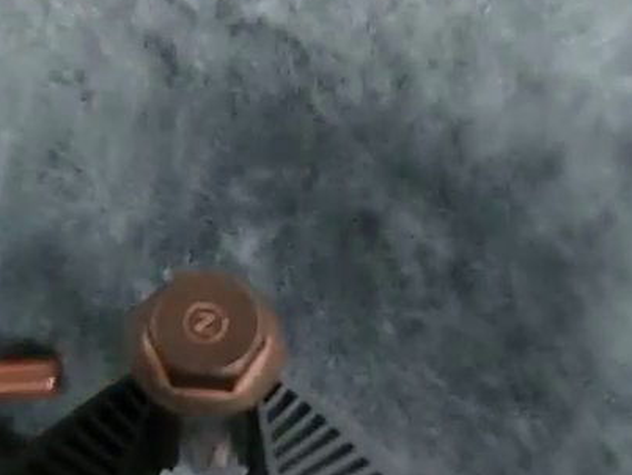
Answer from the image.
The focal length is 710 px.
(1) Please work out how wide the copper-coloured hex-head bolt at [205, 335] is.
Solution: 1.9 cm
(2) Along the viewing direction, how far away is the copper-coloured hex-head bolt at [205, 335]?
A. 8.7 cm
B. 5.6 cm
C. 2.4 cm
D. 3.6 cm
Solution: A.
